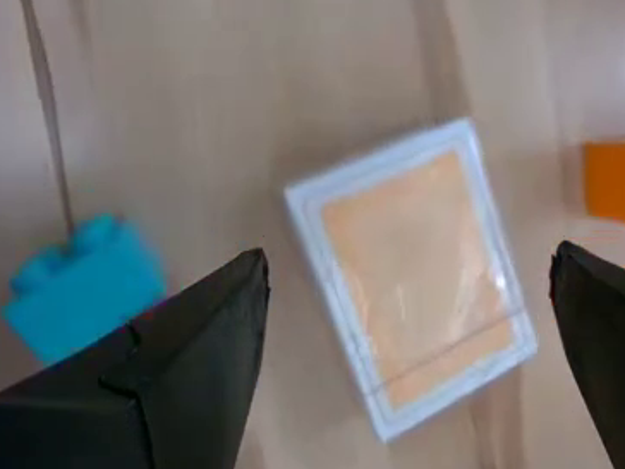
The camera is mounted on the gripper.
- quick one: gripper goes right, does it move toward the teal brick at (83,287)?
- No.
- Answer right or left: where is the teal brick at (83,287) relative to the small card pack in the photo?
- Left.
